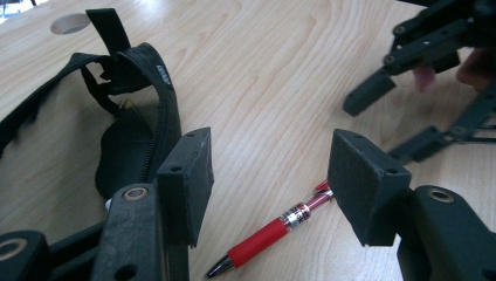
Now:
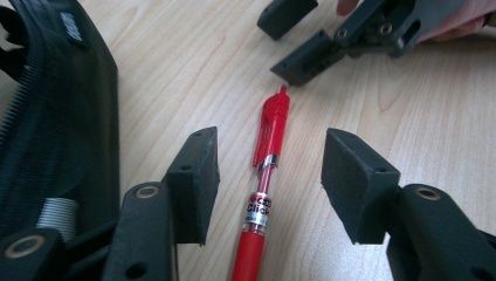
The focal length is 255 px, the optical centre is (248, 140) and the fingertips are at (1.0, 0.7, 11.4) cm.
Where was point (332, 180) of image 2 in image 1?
[340, 182]
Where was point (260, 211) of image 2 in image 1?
[296, 216]
